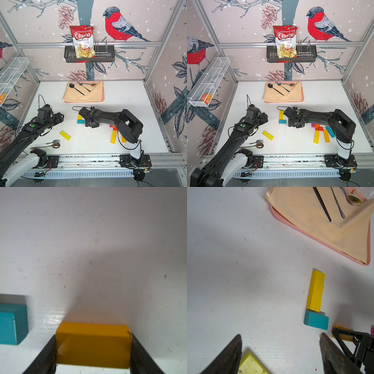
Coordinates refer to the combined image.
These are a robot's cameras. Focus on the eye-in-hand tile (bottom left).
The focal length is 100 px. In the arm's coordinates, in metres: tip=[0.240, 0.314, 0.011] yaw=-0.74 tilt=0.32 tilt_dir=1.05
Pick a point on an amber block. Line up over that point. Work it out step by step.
Amber block: at (93, 345)
Where the gripper would land: (91, 339)
Offset right in the image ≈ 0.002 m
Offset up in the image ≈ 0.006 m, ignoring height (the point only appears below the landing spot because of the viewpoint)
Image right, in the arm's axes = (cos(yaw), sin(yaw)) = (cos(-0.74), sin(-0.74)) = (0.738, -0.674)
Image up, in the arm's axes = (-sin(yaw), cos(yaw)) = (0.674, 0.738)
Move = offset right × image right + offset up × image up = 0.002 × (0.738, -0.674) + 0.006 × (0.674, 0.738) = (0.006, 0.003) m
Target = tip + move = (0.240, 0.314) + (0.006, 0.003) = (0.246, 0.317) m
Distance to move = √(0.006² + 0.003²) = 0.007 m
Lined up to begin with (within 0.02 m)? 0.007 < 0.02, so yes
